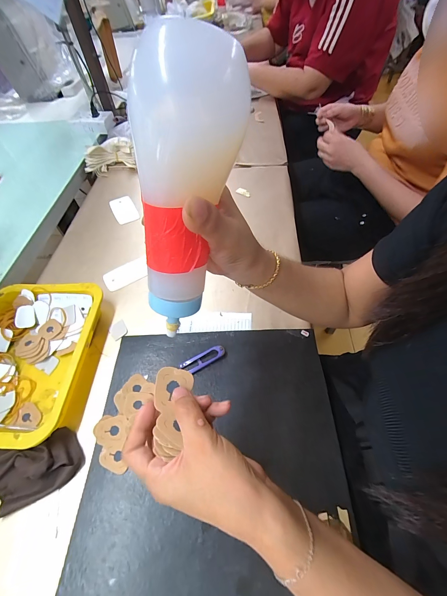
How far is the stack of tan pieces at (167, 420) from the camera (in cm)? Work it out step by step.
Edges: (177, 368), (161, 458)
Physical span ≈ 7.9 cm
Span in pixels = √((177 − 161)² + (458 − 368)²) = 91 px
Focal length ≈ 270 px
Distance from the camera = focal length × physical span ÷ span in pixels = 270 × 7.9 ÷ 91 = 23.4 cm
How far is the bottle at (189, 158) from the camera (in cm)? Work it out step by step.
Edges: (173, 18), (173, 336)
Physical span ≈ 21.8 cm
Span in pixels = 336 − 18 = 318 px
Distance from the camera = focal length × physical span ÷ span in pixels = 270 × 21.8 ÷ 318 = 18.5 cm
